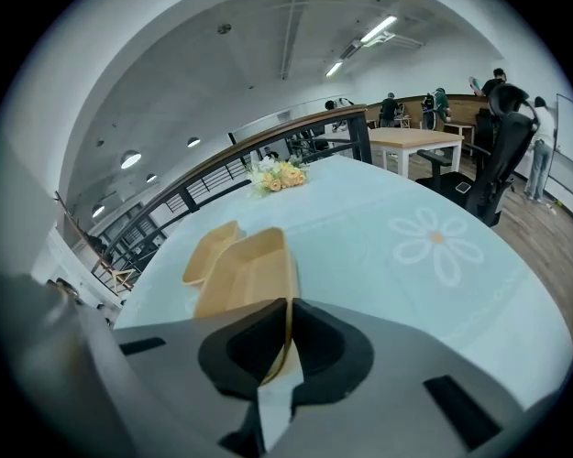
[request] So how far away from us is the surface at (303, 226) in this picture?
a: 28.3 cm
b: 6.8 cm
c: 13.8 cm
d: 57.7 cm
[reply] a: 28.3 cm
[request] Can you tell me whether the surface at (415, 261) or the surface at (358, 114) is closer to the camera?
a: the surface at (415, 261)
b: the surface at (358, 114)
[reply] a: the surface at (415, 261)
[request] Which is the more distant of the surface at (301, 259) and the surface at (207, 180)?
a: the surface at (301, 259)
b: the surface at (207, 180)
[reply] b: the surface at (207, 180)
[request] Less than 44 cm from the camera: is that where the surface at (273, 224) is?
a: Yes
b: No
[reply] a: Yes
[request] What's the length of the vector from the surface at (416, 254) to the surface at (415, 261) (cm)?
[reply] 1.3 cm.
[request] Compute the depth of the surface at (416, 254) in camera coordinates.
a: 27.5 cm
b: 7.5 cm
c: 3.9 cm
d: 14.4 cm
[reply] d: 14.4 cm
